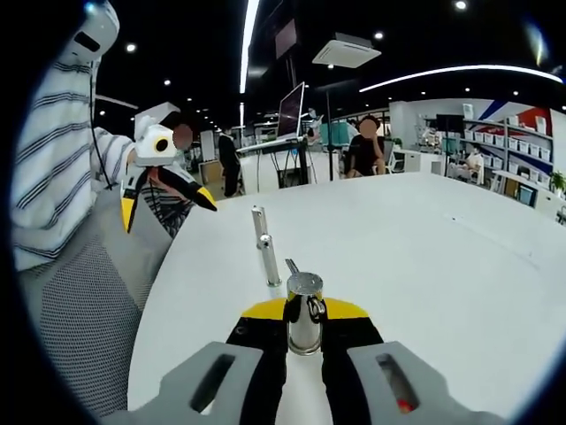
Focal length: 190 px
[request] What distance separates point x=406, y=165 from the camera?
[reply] ~292.3 cm.
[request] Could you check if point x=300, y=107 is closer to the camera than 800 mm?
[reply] Yep.
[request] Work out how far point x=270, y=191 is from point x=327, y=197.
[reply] ~21.7 cm.
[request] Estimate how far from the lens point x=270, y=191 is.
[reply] ~63.8 cm.
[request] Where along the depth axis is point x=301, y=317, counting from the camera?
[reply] ~9.5 cm.
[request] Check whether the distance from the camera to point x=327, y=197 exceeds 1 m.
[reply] Nope.
